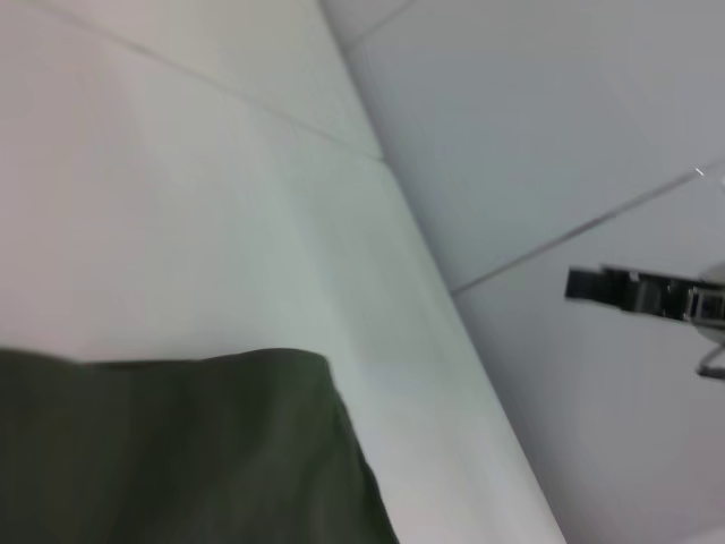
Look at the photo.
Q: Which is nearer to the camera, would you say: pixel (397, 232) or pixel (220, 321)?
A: pixel (220, 321)
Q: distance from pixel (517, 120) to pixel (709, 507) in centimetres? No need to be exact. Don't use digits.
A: fifty-one centimetres
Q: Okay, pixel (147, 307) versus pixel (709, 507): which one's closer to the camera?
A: pixel (147, 307)
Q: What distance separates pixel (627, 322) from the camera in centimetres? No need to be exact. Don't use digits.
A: eighty-three centimetres
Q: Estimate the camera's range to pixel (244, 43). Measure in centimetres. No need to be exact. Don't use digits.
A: sixty-eight centimetres
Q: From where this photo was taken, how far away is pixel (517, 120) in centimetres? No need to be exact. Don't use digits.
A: eighty-eight centimetres
